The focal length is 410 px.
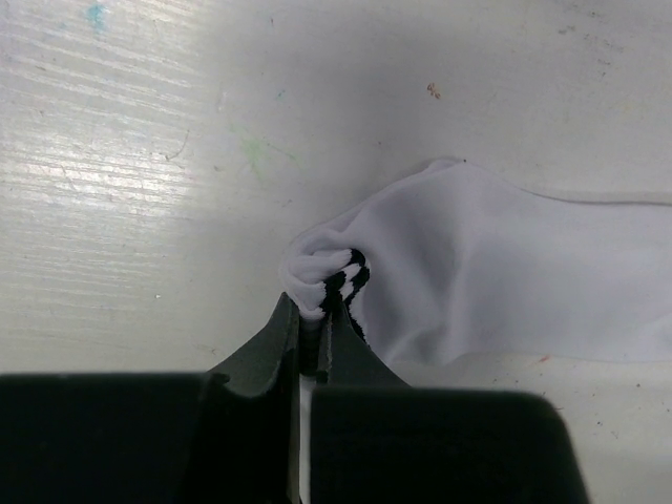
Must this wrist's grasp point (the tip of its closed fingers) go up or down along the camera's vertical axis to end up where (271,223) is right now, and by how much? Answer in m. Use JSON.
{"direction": "up", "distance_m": 0.029}

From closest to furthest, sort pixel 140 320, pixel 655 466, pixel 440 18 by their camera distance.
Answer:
1. pixel 440 18
2. pixel 140 320
3. pixel 655 466

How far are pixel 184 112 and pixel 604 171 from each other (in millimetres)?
161

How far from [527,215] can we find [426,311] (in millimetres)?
57

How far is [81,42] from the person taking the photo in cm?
11.6

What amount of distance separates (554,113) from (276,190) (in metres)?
0.106

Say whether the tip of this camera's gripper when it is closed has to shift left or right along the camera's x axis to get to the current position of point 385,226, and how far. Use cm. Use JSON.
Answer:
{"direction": "right", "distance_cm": 2.6}

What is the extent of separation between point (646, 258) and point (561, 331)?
50mm

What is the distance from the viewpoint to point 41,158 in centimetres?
12.8

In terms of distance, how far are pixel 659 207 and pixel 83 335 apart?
0.245m

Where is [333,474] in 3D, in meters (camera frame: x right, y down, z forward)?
(0.000, 0.016, 0.030)

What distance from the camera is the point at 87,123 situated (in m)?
0.126

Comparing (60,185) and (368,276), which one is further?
(368,276)

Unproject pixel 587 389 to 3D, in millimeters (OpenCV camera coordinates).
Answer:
(142, 75, 227)

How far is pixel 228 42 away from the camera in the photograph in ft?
0.401

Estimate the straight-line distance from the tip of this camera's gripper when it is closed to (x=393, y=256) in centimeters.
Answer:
3.8

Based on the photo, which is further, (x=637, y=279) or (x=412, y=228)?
(x=637, y=279)

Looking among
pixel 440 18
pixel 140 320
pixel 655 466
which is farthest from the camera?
pixel 655 466

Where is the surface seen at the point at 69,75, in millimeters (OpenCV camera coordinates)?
(-78, -53, 119)

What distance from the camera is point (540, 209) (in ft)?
0.545

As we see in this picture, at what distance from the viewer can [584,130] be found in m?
0.155

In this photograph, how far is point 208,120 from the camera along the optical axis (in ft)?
0.431

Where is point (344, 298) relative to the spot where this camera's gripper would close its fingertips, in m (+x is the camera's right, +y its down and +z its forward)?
(0.010, -0.002, -0.001)

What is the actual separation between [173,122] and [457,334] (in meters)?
0.147

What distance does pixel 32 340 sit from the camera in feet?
0.514

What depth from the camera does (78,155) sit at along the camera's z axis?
130 mm
